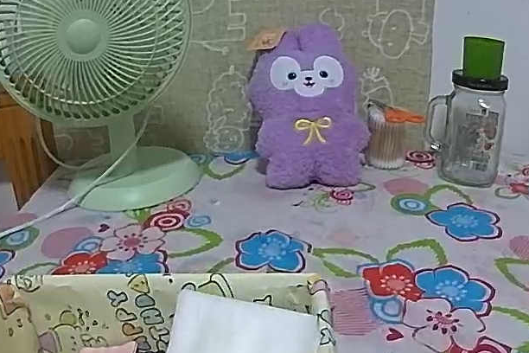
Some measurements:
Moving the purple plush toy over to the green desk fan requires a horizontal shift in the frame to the left.
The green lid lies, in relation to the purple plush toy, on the right side of it in the image.
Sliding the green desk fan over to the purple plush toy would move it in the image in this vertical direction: down.
